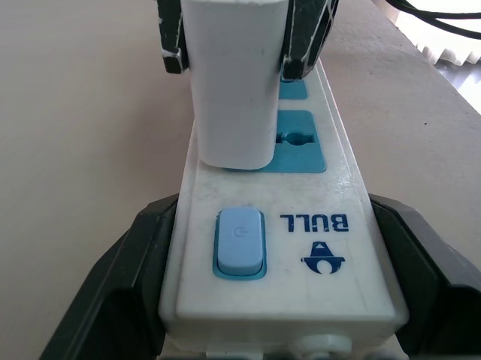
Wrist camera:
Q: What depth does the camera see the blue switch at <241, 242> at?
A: around 3.0 in
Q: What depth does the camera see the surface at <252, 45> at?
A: around 2.5 in
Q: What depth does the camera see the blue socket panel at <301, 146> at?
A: around 4.2 in
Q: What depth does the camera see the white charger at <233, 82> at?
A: around 2.8 in
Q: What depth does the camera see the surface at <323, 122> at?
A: around 4.6 in
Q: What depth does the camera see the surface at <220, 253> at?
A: around 2.9 in
